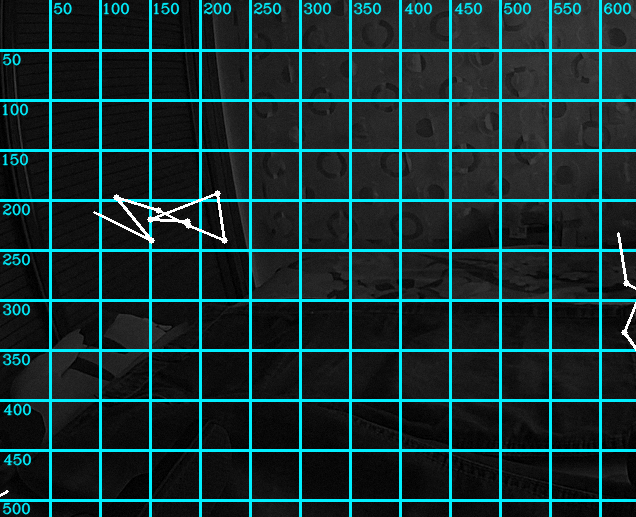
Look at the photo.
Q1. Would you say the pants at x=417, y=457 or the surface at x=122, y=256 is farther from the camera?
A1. surface at x=122, y=256

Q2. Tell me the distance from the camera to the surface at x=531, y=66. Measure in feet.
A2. 6.0

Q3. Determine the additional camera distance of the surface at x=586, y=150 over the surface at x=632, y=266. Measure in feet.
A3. 2.5

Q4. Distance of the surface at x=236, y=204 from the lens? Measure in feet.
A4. 8.4

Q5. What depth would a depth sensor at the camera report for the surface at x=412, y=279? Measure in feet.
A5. 4.0

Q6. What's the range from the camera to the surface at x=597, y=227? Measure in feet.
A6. 6.1

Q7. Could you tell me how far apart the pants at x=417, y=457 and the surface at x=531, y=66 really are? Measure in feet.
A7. 6.7

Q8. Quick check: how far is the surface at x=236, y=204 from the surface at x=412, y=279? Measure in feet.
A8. 5.1

